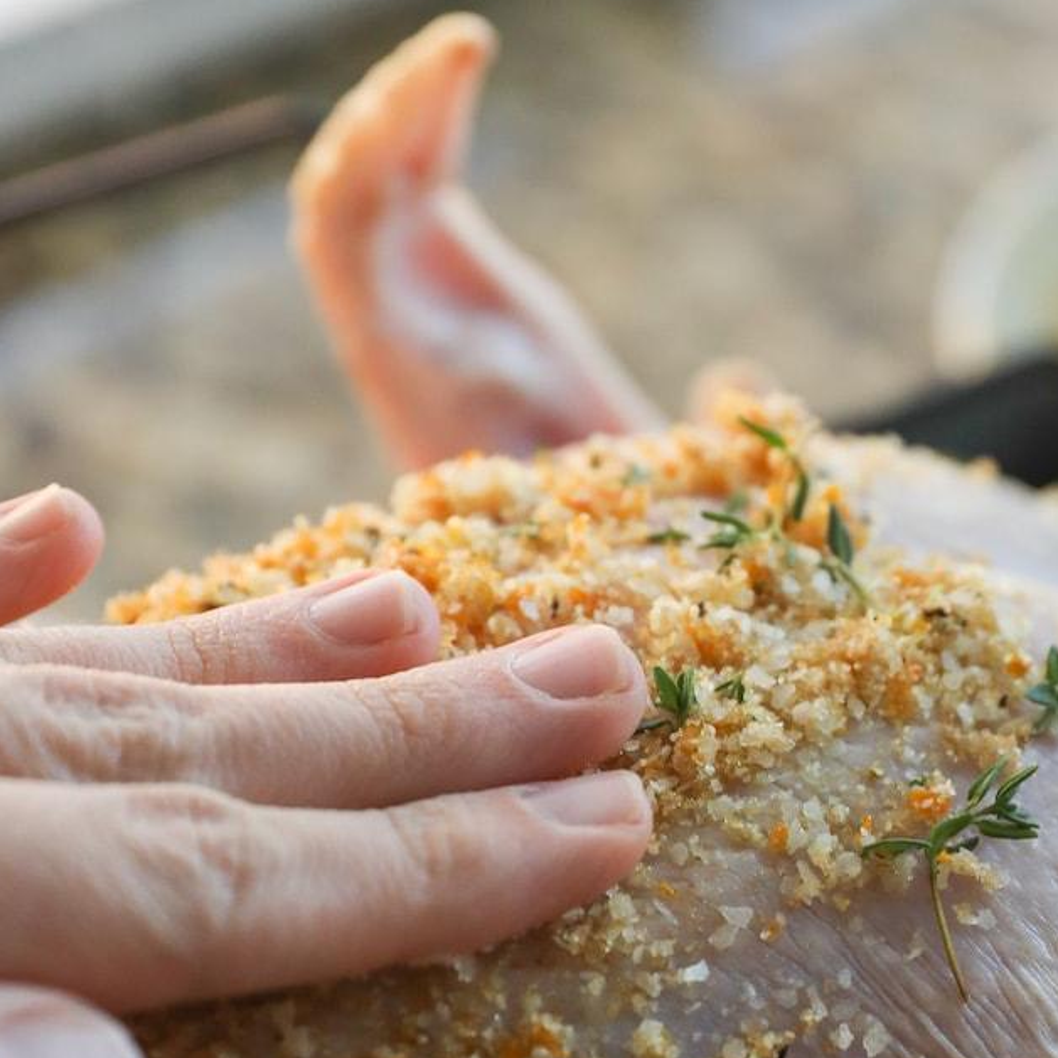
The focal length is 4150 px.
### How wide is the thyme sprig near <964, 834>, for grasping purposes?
2.1 cm.

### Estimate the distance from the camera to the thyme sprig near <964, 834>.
54.5 cm.

